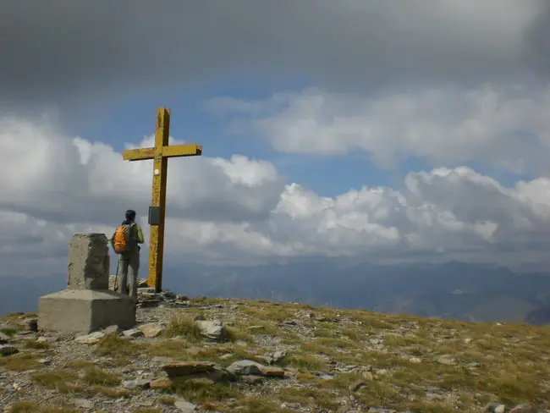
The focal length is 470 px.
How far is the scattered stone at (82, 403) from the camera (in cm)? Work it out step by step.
Endpoints: (71, 401), (93, 405)
Real span ≈ 36.6 cm
Span in pixels = √((93 − 71)² + (405 − 401)²) = 22 px
Depth = focal length × real span ÷ span in pixels = 470 × 36.6 ÷ 22 = 781.9 cm
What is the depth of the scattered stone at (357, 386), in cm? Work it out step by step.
Endpoints: (350, 390), (364, 382)
Real span ≈ 34.5 cm
Span in pixels = √((364 − 350)² + (390 − 382)²) = 16 px
Depth = focal length × real span ÷ span in pixels = 470 × 34.5 ÷ 16 = 1013.4 cm
